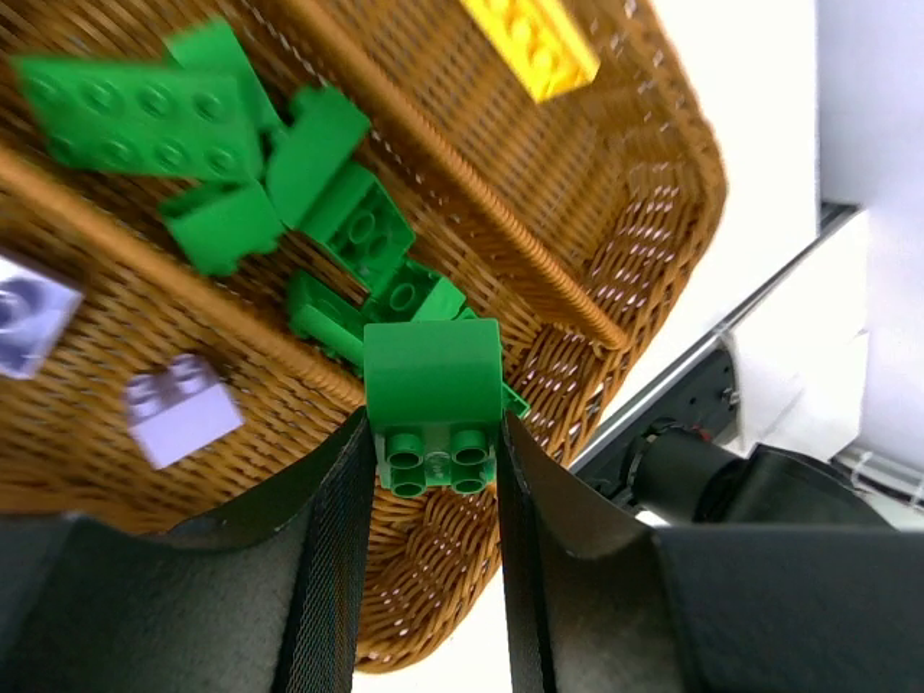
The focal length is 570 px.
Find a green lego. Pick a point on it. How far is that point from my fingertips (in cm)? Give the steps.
Where the fingertips would meet: pixel (437, 417), depth ≈ 14.9 cm
Green lego: pixel (146, 119), depth ≈ 16.5 cm
Forward = object depth - fingertip depth = 16.5 - 14.9 = 1.6 cm
Right of the fingertips ≈ -8.6 cm
Down from the fingertips ≈ -8.6 cm
Distance = √(forward² + right² + down²) = √(1.6² + (-8.6)² + (-8.6)²) = 12.3 cm
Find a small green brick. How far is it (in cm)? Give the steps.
Pixel: (220, 223)
Edges: (180, 247), (268, 200)
Span in the image = √((268 - 180)² + (247 - 200)²) = 100 px
Real span ≈ 3.1 cm
Distance from the camera = focal length × real span / span in the image = 570 × 3.1 / 100 = 17.7 cm
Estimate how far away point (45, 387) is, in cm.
19.4
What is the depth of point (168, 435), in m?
0.19
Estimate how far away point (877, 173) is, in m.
0.45
